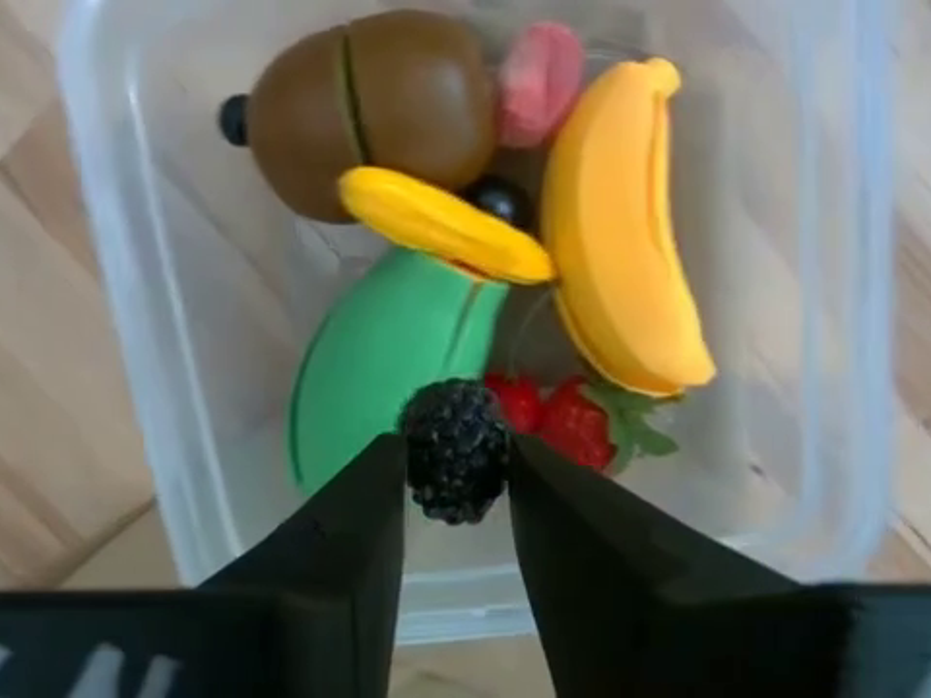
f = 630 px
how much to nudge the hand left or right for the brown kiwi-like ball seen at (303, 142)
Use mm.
Left by 36mm.

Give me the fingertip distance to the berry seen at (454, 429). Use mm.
Roughly 8mm.

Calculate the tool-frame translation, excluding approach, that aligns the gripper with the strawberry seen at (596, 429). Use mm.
Right by 49mm / down by 37mm.

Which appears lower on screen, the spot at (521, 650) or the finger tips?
The spot at (521, 650).

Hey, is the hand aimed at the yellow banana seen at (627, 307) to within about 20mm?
No.

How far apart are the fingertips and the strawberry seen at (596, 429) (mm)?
Roughly 100mm.

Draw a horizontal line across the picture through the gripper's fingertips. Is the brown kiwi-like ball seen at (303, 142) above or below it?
Above.

